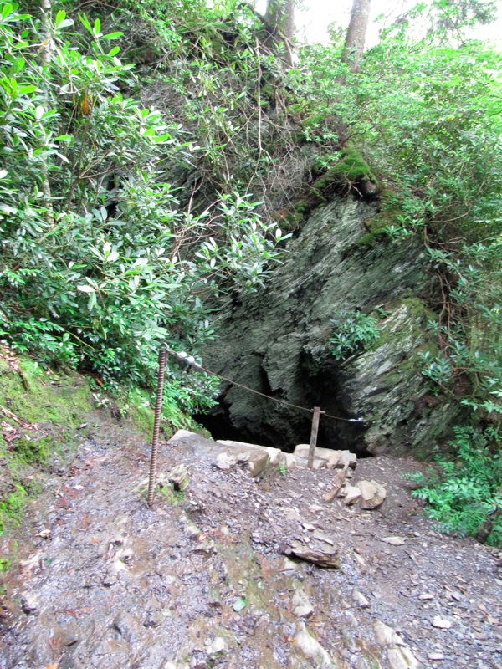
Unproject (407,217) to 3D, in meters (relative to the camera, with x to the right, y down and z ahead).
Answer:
(2.42, -1.80, 5.72)

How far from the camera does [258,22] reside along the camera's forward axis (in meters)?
6.65

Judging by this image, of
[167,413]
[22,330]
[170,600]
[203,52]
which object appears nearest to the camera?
[170,600]

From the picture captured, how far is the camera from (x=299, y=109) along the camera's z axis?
6445 mm

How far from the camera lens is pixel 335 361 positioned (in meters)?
5.95

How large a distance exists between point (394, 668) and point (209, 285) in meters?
4.05

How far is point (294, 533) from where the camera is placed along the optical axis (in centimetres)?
315

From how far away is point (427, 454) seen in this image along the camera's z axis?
5633 millimetres

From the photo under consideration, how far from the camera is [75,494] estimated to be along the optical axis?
2736 millimetres

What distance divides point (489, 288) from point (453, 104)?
9.63 ft

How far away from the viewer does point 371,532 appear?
3.92m

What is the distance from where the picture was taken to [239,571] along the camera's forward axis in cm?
259

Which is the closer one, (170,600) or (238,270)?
(170,600)

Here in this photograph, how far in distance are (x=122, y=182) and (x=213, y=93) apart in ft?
8.95

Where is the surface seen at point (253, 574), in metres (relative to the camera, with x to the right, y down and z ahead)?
(0.02, 1.70, 2.63)

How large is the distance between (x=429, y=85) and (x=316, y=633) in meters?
7.39

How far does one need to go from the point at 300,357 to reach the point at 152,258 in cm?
329

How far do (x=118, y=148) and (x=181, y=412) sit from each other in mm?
3187

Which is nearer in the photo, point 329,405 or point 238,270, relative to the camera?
point 238,270

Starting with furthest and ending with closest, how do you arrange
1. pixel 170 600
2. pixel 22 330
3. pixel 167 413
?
pixel 167 413, pixel 22 330, pixel 170 600

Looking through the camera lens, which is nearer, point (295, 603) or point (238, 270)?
point (295, 603)

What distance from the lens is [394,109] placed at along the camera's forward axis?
19.6 ft

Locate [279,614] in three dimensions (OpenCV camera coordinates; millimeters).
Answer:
(188, 1823, 2416)
